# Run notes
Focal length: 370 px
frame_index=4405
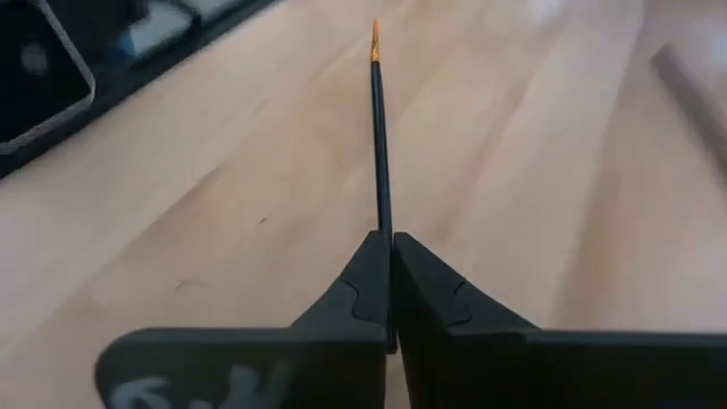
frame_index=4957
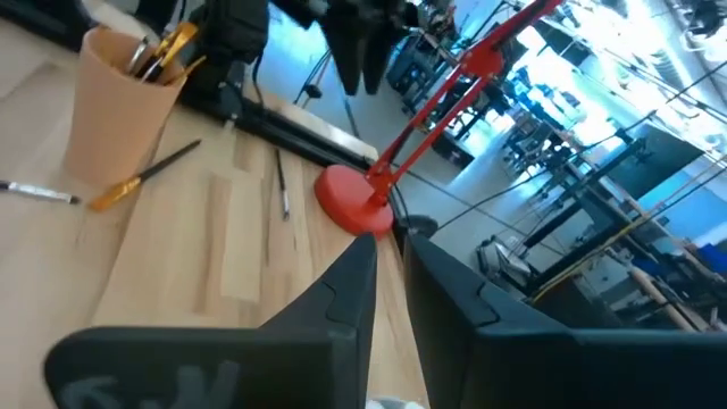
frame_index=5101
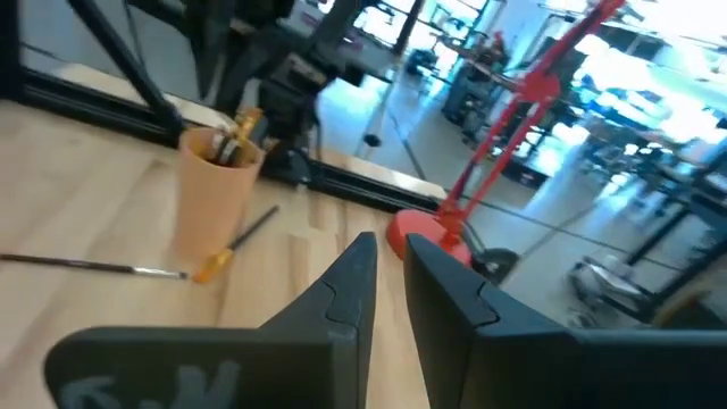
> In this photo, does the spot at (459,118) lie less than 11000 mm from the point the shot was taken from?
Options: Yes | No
Yes
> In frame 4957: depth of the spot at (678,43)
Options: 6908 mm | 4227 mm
4227 mm
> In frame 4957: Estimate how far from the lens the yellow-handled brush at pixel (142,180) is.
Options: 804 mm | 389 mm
389 mm
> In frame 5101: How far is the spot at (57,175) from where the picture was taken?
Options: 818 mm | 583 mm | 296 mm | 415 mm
415 mm
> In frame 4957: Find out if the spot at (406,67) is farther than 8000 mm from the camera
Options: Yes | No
No
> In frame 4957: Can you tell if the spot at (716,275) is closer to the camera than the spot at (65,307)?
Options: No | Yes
No
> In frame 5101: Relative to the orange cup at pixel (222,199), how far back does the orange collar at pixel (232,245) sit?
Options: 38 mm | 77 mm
77 mm
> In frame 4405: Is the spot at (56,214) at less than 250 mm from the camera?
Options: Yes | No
Yes
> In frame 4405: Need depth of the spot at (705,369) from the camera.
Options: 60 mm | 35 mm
35 mm
